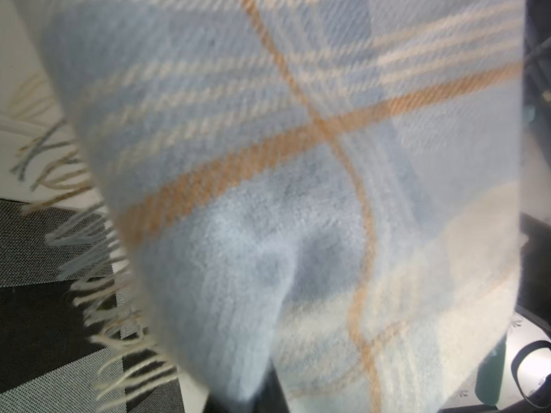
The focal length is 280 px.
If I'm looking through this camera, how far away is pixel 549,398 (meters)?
It's roughly 0.344 meters from the lens.
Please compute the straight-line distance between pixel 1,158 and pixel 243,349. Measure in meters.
0.312 meters or so.
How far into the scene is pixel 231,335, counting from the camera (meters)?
Roughly 0.075 meters.
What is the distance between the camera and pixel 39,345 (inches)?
I'd estimate 8.9 inches.
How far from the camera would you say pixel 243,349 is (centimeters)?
It's 7.6 centimeters away.
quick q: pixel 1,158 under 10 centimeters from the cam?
no
